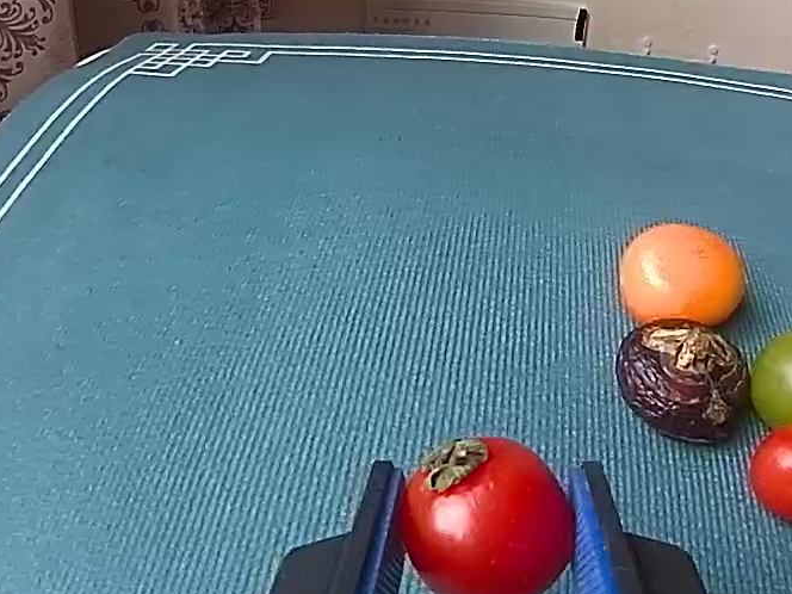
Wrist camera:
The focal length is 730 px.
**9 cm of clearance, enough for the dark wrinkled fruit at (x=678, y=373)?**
yes

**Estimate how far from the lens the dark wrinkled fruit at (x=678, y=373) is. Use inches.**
approx. 8.1 in

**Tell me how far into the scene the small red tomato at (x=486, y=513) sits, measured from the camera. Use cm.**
approx. 10.7 cm

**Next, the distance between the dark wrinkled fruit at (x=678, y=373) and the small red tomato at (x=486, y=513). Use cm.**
approx. 11.3 cm

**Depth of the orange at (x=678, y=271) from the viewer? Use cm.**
approx. 22.8 cm

